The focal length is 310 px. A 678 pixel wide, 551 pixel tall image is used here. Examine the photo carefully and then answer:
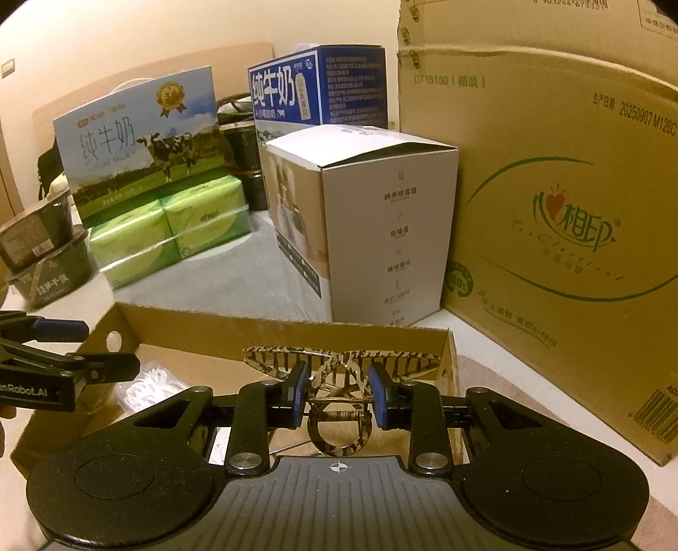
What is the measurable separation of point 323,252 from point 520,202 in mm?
162

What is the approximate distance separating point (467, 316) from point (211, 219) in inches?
15.53

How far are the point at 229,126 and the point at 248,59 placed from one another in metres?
1.289

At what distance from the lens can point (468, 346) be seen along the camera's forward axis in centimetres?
30.0

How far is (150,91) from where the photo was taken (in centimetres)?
34.8

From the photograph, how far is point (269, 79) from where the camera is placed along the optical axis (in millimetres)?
358

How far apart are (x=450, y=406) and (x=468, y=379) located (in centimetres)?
20.4

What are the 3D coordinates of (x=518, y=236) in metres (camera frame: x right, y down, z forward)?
(0.149, -0.047, 0.230)

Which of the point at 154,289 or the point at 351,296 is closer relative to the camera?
the point at 351,296

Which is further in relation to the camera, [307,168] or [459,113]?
[459,113]

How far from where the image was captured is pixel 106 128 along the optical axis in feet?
1.104

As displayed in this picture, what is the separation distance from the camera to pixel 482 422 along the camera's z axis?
0.070 meters

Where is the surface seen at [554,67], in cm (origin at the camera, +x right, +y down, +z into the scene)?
(14.7, -15.4, 13.5)

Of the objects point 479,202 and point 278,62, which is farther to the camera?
point 278,62

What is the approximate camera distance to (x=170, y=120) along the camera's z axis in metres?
0.392

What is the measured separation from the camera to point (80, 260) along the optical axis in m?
0.432

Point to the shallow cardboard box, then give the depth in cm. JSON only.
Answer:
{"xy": [297, 329], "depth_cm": 25.3}

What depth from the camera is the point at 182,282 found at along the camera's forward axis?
422 mm
